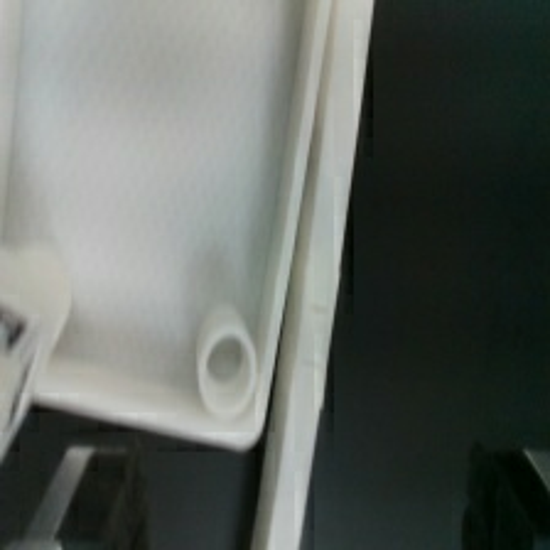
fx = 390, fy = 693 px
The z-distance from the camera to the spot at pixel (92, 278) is twenty-one centimetres.
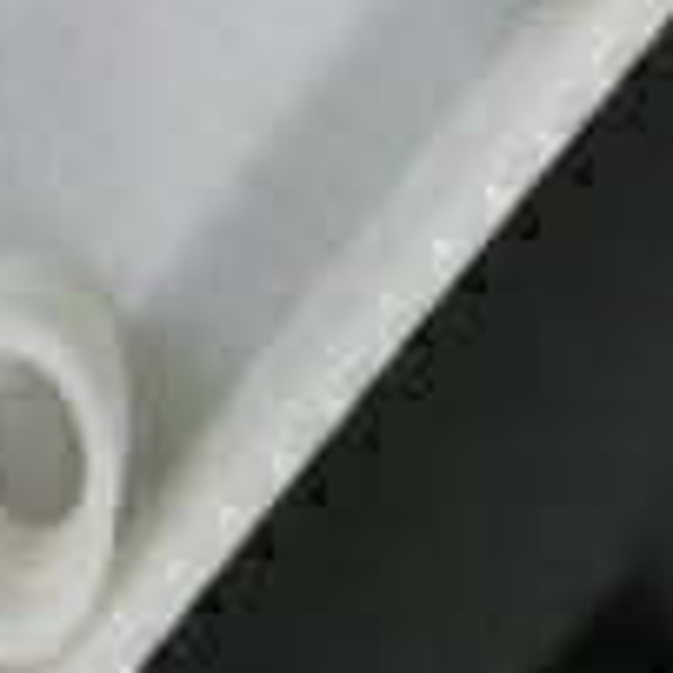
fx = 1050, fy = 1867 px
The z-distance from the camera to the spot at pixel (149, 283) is nineteen centimetres.
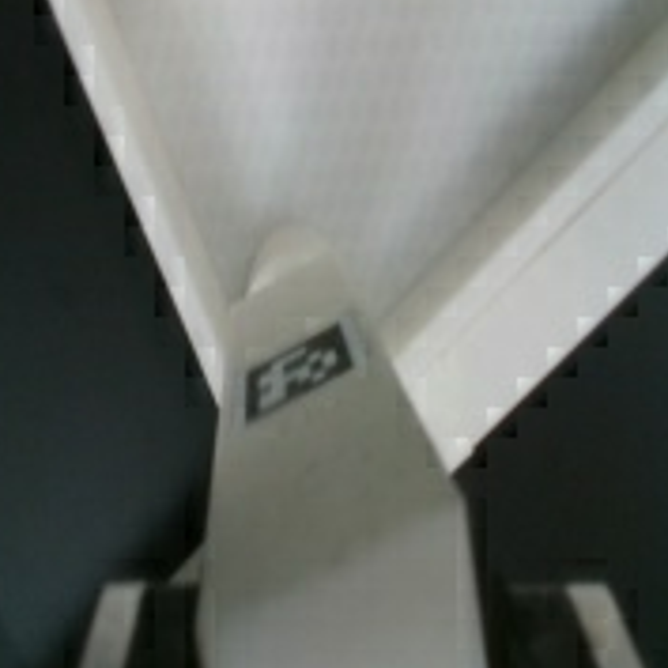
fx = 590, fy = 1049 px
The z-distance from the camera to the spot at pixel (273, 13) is nineteen centimetres.
